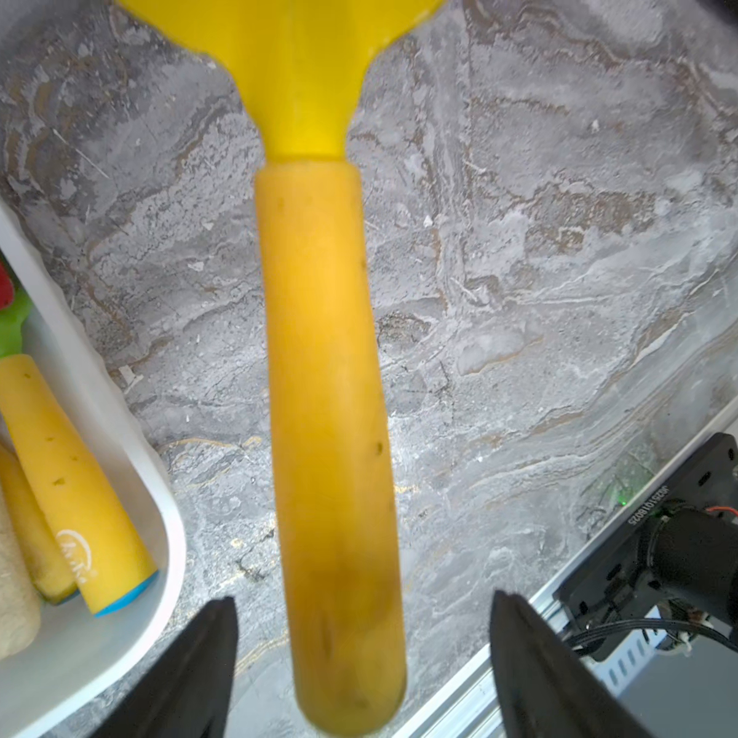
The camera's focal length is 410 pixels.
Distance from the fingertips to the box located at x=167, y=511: 3.4 inches.
